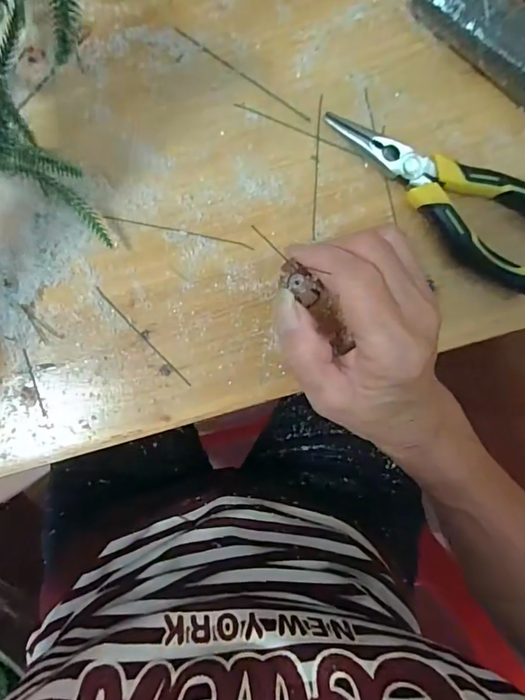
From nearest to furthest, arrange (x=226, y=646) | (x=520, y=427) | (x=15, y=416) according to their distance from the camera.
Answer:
(x=226, y=646) → (x=15, y=416) → (x=520, y=427)

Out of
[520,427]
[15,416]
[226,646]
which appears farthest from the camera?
[520,427]

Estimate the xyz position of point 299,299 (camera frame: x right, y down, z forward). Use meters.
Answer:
(0.017, -0.024, 0.228)

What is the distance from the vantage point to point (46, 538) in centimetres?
44.0

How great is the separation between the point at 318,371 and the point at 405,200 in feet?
0.449

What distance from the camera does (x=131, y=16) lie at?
0.287m

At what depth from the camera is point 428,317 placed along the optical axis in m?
0.226

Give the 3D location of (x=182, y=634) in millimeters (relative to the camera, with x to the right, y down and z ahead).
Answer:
(-43, 150, 238)

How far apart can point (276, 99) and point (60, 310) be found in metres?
0.186

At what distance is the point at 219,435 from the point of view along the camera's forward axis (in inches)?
37.77

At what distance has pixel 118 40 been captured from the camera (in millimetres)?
284

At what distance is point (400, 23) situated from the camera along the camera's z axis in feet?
0.991

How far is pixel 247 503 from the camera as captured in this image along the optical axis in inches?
14.20

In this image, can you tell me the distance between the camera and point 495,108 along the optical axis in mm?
307

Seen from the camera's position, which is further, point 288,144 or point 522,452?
point 522,452

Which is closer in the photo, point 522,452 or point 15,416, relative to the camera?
point 15,416

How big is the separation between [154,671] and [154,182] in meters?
0.270

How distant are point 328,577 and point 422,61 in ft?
1.138

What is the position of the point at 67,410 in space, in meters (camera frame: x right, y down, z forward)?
(-0.122, 0.037, 0.278)

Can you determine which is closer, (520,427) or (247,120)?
(247,120)

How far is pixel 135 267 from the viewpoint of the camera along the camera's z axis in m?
0.282

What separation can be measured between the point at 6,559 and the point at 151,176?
0.546 m

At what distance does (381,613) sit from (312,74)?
35.5 cm
